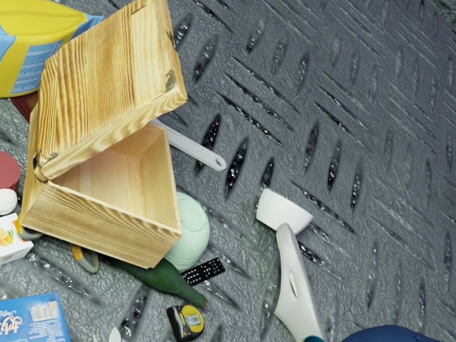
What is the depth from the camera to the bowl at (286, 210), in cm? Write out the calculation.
Opposite edges: (259, 197), (307, 225)
True span across the line of sight ≈ 11.4 cm
Span in the image = √((307 − 259)² + (225 − 197)²) = 56 px
Focal length ≈ 650 px
Distance from the camera = focal length × true span / span in the image = 650 × 11.4 / 56 = 132.3 cm
